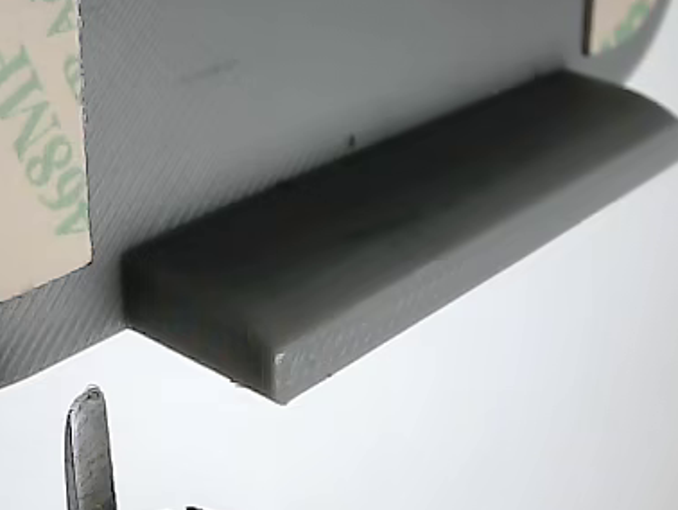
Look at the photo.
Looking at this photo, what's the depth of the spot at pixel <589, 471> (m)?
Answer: 0.381 meters, roughly.
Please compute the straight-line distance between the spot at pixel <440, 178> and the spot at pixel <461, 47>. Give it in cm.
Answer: approx 2.3 centimeters
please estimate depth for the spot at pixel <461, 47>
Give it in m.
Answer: 0.159 meters from the camera.
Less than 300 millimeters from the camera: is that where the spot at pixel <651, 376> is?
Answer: No.
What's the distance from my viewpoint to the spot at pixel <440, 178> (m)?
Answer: Close to 0.144 meters.
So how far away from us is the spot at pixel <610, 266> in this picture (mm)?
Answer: Around 341 millimeters.
